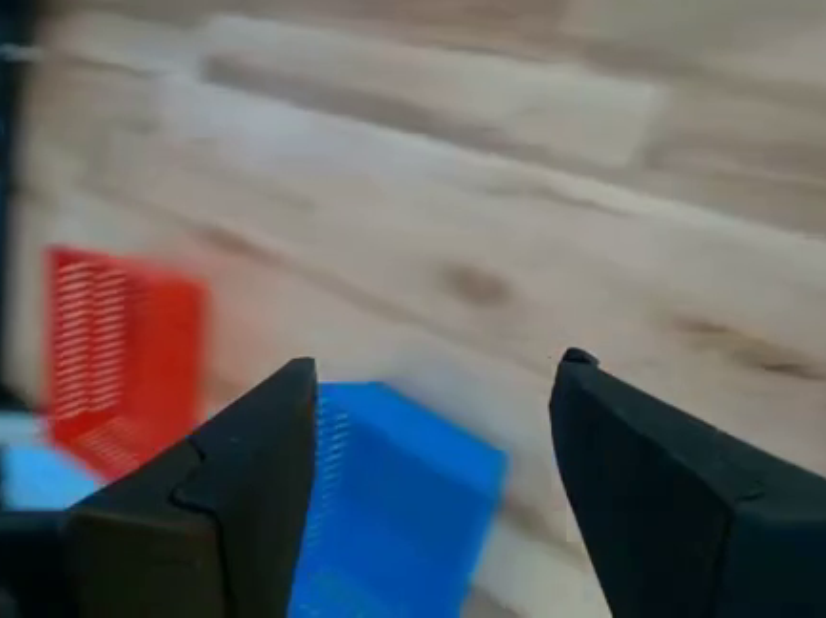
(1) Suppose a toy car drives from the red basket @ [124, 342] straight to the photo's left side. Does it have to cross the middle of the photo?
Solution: No.
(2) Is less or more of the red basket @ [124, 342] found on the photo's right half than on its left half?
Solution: Less.
